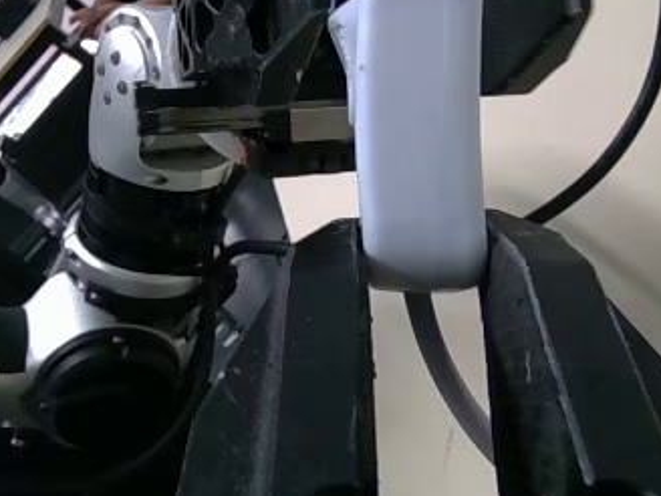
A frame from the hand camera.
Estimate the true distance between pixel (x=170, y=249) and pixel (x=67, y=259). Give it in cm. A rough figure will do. 5 centimetres
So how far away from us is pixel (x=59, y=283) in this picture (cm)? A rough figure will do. 35 centimetres
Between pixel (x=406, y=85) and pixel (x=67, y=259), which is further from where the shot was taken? pixel (x=67, y=259)
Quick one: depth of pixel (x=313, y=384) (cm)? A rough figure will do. 7 centimetres
